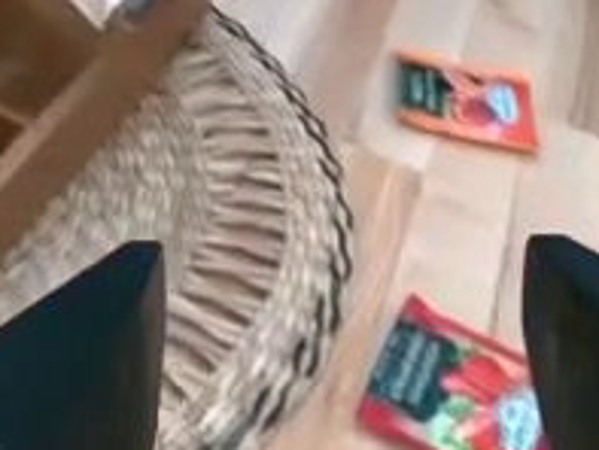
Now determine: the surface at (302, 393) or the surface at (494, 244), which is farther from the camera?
the surface at (494, 244)
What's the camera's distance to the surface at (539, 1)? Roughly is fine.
approximately 25 inches
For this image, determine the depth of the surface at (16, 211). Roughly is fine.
approximately 15 inches
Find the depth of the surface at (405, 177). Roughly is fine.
approximately 19 inches
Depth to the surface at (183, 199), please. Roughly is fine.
approximately 17 inches
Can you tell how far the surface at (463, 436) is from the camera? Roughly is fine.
approximately 15 inches
